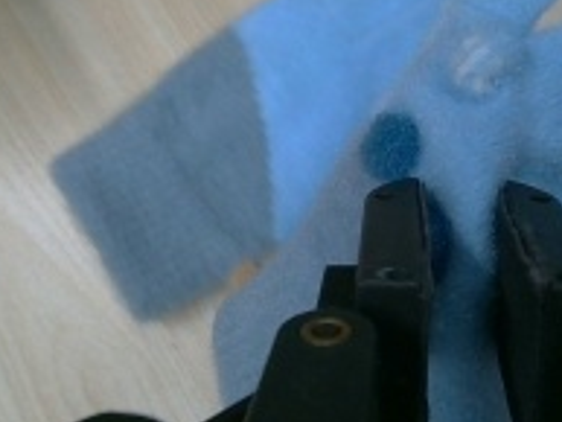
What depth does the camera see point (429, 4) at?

I'd say 18.5 centimeters.

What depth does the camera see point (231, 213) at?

I'd say 17.9 centimeters.

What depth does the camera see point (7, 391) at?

I'd say 19.7 centimeters.

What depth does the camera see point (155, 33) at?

I'd say 20.6 centimeters.

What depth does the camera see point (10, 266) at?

I'd say 20.2 centimeters.

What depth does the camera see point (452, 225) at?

I'd say 8.6 centimeters.

